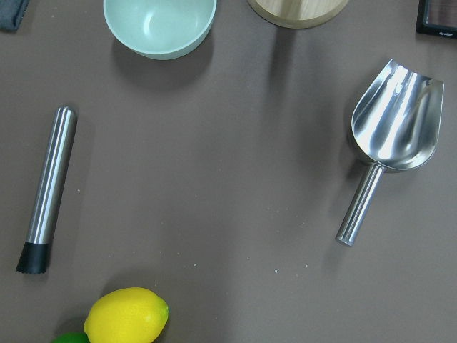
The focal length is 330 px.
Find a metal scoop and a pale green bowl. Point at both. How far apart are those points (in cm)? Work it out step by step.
Metal scoop: at (395, 121), depth ≈ 38.7 cm
Pale green bowl: at (159, 28), depth ≈ 43.5 cm
Gap across the image ≈ 31.6 cm
Depth gap = 43.5 - 38.7 = 4.8 cm
Total distance = √(gap across the image² + depth gap²) = √(31.6² + 4.8²) = 32.0 cm
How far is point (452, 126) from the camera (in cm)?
40.6
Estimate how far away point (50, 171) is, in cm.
40.5
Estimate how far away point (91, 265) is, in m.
0.406
